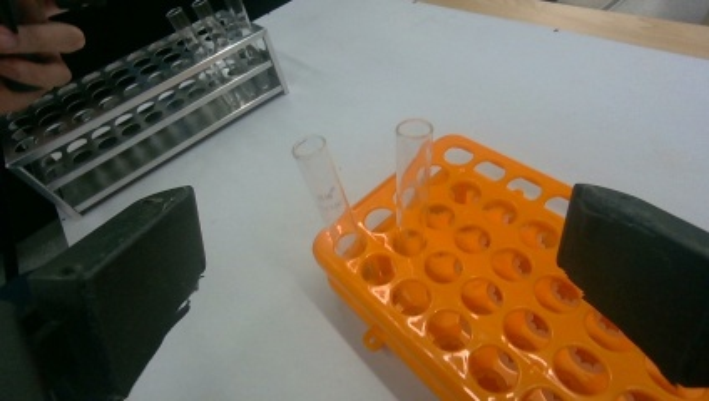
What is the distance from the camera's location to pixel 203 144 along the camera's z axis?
0.370 meters

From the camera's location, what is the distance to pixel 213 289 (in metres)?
0.254

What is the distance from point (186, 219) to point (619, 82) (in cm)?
37.0

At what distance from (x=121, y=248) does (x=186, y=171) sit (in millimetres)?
311

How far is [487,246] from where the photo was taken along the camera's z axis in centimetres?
18.3

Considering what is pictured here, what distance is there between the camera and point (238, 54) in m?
0.360

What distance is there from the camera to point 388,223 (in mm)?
205

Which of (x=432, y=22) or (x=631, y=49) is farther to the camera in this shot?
(x=432, y=22)

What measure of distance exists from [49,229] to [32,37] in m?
1.319

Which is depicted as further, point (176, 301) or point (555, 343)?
point (555, 343)

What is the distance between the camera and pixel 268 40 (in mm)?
360

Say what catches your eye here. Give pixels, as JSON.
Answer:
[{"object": "metal rack", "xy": [142, 107]}]

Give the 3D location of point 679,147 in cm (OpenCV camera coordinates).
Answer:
(23.0, -3.7, 25.5)

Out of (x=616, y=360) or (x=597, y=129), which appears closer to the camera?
(x=616, y=360)

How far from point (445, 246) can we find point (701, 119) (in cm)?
24.2

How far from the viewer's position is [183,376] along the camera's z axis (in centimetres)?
21.7

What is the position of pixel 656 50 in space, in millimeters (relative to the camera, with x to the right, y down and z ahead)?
(277, -137, 331)

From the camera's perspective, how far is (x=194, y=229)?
0.277 feet
